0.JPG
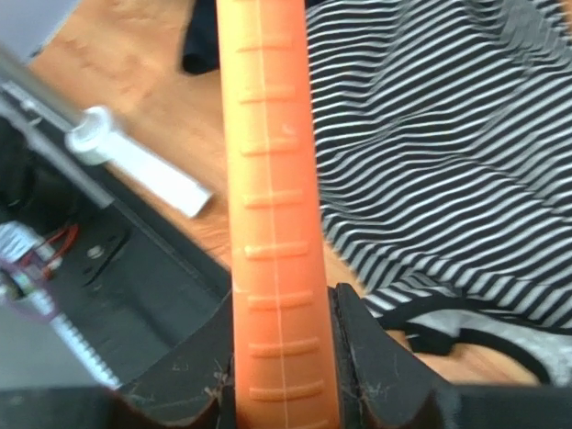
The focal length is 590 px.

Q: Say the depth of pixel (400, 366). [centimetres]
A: Around 8.8 centimeters
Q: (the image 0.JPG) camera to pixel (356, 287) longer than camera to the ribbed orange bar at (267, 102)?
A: Yes
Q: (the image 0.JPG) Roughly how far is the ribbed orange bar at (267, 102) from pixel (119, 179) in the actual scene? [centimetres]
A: Around 57.1 centimeters
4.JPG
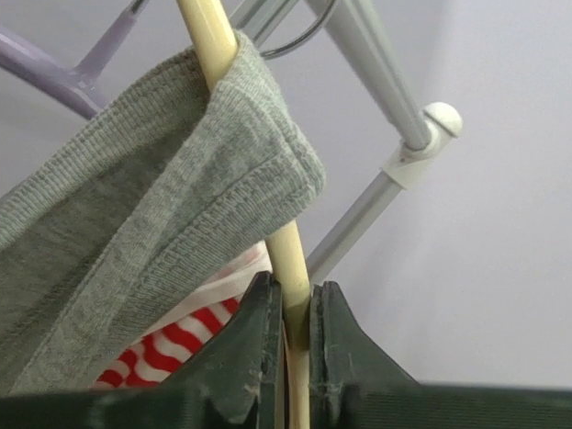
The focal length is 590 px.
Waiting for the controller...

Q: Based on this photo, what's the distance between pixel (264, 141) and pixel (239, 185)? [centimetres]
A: Around 1.0 centimeters
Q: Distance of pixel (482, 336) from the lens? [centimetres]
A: Around 52.1 centimeters
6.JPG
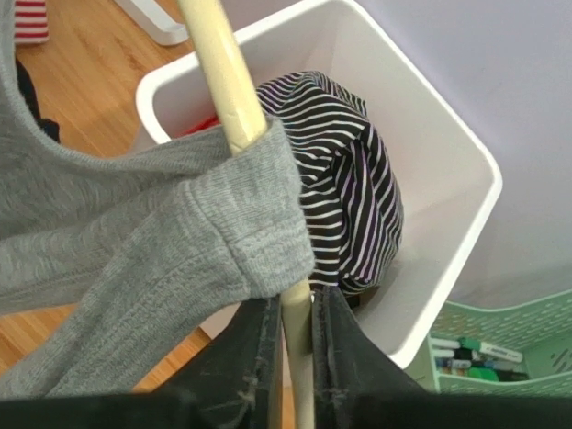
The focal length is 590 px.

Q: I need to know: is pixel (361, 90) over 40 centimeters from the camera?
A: Yes
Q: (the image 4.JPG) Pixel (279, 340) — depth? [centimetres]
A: Around 10.3 centimeters
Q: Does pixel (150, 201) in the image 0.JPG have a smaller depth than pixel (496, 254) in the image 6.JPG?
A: Yes
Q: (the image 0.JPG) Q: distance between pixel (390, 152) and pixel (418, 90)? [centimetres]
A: Around 5.9 centimeters
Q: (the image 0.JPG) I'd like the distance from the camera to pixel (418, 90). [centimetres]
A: Around 49.8 centimeters
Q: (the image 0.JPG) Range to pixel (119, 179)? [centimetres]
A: Around 63.4 centimeters
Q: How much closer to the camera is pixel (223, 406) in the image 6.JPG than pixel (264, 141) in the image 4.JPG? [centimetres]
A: 4.5 centimeters
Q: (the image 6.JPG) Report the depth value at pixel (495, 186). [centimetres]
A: Around 61.8 centimeters
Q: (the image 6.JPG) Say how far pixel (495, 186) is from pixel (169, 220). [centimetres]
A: Around 55.4 centimeters
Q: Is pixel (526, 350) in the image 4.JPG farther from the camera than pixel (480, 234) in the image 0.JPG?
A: Yes
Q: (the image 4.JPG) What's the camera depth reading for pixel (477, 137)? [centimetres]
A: Around 54.5 centimeters
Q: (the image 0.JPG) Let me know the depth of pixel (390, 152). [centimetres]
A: Around 48.9 centimeters
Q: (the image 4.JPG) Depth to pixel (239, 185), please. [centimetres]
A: Around 11.9 centimeters
